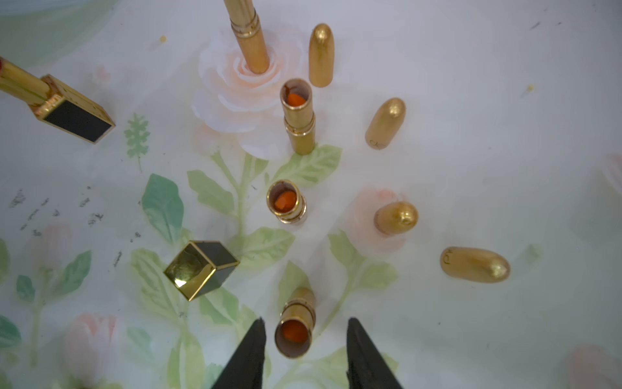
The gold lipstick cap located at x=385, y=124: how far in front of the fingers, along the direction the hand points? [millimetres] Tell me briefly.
82 millimetres in the pointing direction.
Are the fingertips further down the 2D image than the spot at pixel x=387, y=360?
No.
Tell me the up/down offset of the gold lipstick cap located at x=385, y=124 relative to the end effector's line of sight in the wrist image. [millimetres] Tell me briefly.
I'd say 68 millimetres up.
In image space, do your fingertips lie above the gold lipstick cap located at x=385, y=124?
No.
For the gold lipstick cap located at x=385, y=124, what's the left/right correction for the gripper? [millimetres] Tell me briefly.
It comes to 50 millimetres to the right.
